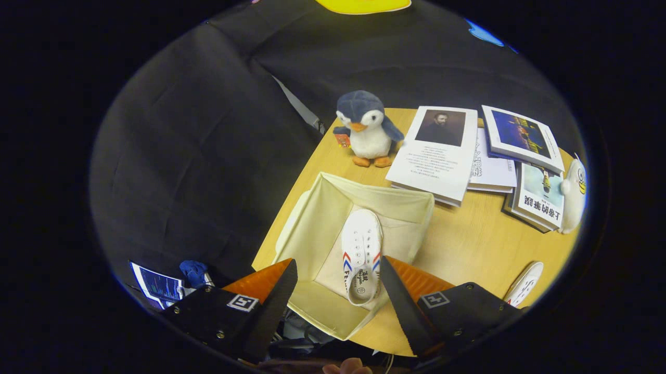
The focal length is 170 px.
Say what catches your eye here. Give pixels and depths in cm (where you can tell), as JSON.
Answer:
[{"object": "plush penguin", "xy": [367, 130], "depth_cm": 35.1}, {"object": "white plush toy", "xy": [574, 195]}, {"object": "cream fabric storage box", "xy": [333, 208], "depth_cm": 34.7}]

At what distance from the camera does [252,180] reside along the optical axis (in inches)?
35.06

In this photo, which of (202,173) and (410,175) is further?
(202,173)

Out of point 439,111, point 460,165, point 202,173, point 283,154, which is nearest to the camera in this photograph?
point 460,165

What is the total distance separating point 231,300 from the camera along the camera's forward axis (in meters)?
0.06

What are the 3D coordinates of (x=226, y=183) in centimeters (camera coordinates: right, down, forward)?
(-60.5, -6.7, 77.6)

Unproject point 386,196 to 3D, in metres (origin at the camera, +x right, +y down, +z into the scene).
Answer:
(0.072, 0.005, 0.247)

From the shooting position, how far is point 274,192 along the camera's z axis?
3.328 feet

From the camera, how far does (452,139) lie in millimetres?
293

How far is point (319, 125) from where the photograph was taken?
3.914ft

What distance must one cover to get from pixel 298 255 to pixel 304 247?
20 mm

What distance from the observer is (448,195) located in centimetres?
25.4

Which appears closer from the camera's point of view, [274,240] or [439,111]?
[439,111]

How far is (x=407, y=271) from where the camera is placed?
11.1 cm

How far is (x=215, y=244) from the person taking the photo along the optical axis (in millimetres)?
772

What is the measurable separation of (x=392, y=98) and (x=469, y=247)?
2.094 feet

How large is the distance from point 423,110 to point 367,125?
0.21m

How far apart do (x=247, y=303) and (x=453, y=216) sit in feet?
1.25
